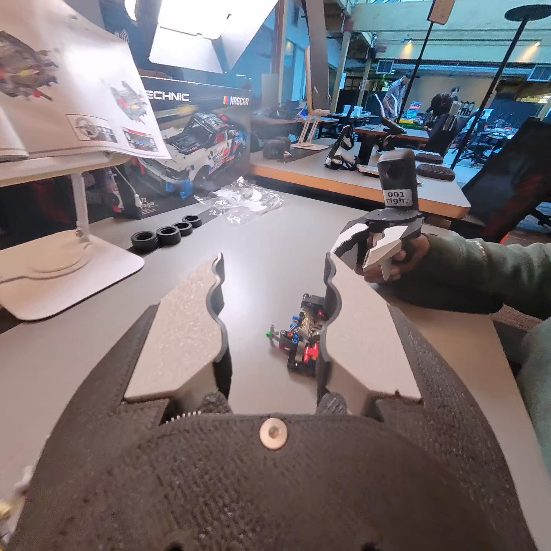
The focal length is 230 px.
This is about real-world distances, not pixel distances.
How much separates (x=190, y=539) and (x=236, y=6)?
788 millimetres

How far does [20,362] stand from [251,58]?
5.719 m

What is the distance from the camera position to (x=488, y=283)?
34.8 centimetres

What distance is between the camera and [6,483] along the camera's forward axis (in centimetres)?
17.1

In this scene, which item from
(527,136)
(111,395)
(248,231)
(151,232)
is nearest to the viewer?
(111,395)

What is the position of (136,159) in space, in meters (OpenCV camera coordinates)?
(-0.286, -0.240, 0.477)

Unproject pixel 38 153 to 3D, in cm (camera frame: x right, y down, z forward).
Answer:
(-28.1, -14.4, 27.4)

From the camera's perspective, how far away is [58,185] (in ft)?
5.239

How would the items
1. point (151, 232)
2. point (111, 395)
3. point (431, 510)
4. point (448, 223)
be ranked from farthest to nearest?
point (448, 223), point (151, 232), point (111, 395), point (431, 510)

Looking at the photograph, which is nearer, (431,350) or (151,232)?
(431,350)

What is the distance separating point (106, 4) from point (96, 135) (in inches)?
21.80

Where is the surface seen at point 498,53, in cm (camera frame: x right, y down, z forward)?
(431.8, -429.6, 447.9)

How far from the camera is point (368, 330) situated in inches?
3.19

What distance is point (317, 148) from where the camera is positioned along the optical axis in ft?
3.850

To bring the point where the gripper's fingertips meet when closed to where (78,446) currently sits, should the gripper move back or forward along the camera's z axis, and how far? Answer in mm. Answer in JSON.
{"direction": "back", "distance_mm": 101}

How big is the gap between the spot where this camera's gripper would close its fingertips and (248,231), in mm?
396

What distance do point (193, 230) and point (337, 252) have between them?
34.6 centimetres

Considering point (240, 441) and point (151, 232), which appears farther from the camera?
point (151, 232)

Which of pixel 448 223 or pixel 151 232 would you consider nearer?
pixel 151 232

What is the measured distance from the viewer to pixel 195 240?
47.9 cm

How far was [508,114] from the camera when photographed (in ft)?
15.705

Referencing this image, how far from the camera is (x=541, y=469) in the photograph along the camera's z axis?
204 mm

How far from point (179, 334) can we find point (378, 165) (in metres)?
0.351

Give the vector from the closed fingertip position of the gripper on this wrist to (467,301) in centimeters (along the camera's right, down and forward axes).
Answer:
(30.0, 5.4, 20.7)

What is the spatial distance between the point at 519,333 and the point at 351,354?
1.697 ft

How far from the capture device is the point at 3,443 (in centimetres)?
19.0

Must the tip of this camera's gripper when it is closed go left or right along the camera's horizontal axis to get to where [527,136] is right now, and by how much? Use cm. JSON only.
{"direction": "right", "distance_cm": 99.7}
